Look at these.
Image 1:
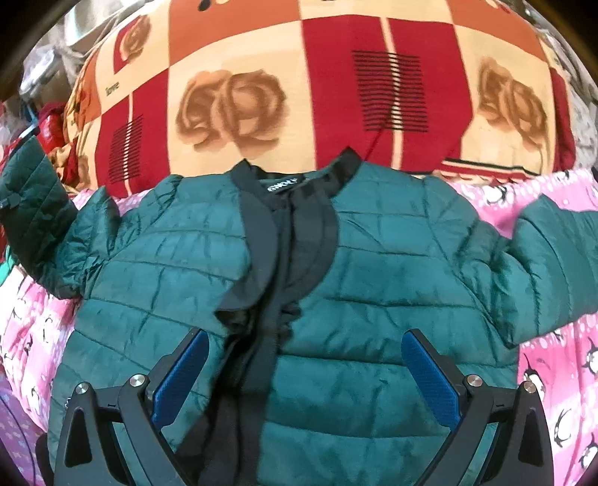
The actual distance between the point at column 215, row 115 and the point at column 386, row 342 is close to 38.9 cm.
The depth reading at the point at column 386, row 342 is 15.0 cm.
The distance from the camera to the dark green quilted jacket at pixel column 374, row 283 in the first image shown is 18.5 cm.
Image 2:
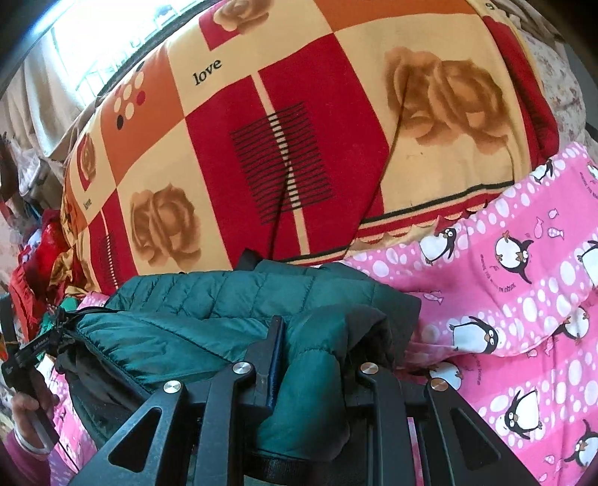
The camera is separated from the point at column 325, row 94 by 23.4 cm.
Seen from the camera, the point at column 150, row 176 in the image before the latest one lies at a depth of 35.8 cm.
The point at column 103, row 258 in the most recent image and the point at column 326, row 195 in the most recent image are 61.9 cm apart.
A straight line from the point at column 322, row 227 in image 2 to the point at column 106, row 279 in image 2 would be 61.0 cm long.
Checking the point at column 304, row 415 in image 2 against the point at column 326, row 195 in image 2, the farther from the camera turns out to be the point at column 326, row 195 in image 2.
